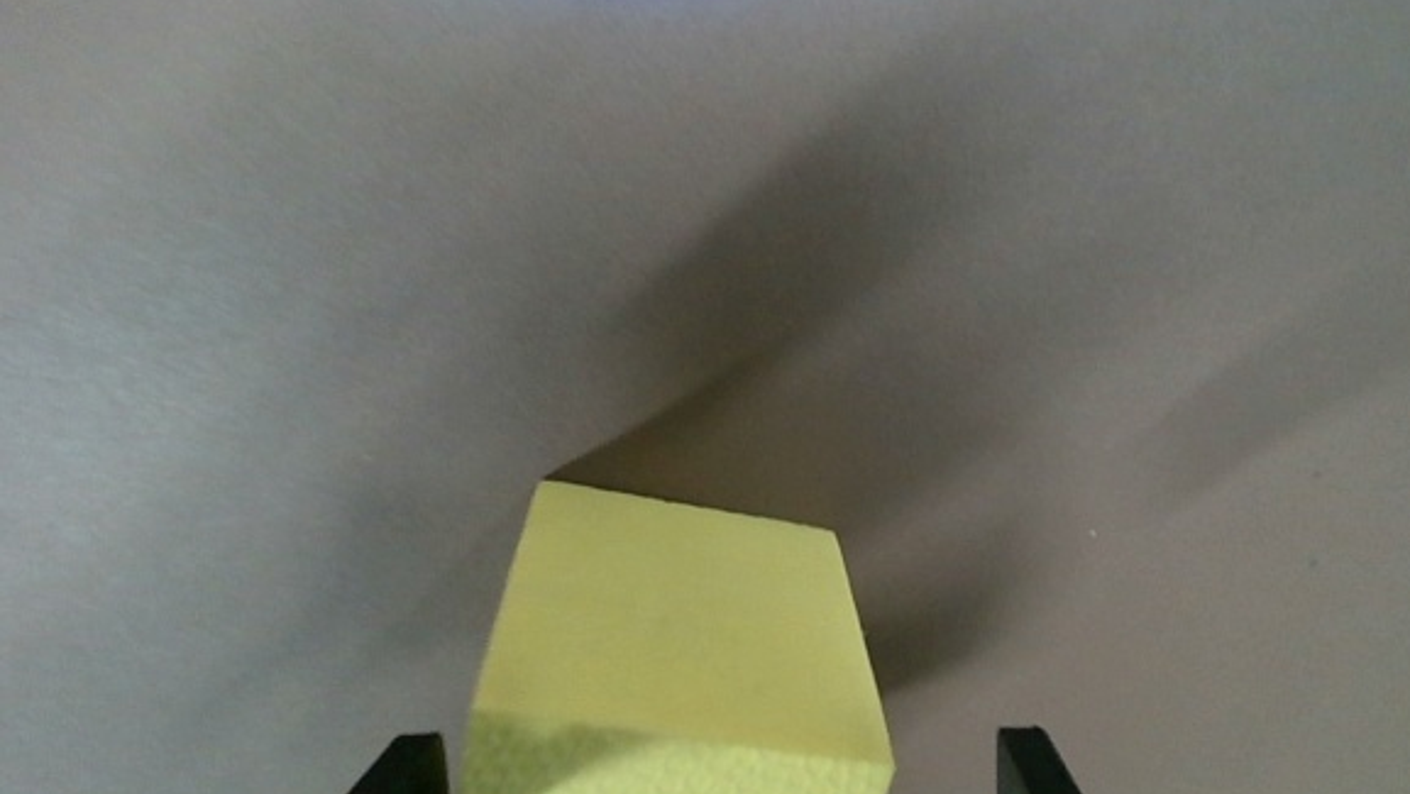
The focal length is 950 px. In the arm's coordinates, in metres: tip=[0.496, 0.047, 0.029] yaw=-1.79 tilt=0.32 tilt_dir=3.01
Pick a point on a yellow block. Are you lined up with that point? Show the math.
Yellow block: at (673, 778)
Going straight down, the gripper lands at: (725, 743)
Error right in the image ≈ -0.006 m
Error up in the image ≈ 0.022 m (measured parallel to the ground, though from here the point appears below the landing spot)
Image right, in the arm's axes = (cos(yaw), sin(yaw)) = (cos(-1.79), sin(-1.79)) = (-0.217, -0.976)
Image up, in the arm's axes = (-sin(yaw), cos(yaw)) = (0.976, -0.217)
Move = error right × image right + error up × image up = -0.006 × (-0.217, -0.976) + 0.022 × (0.976, -0.217) = (0.023, 0.001) m
Goal = tip + move = (0.496, 0.047) + (0.023, 0.001) = (0.519, 0.048) m
Distance to move = √(0.023² + 0.001²) = 0.023 m
Lined up (within 0.02 m)? 0.023 ≥ 0.02, so no
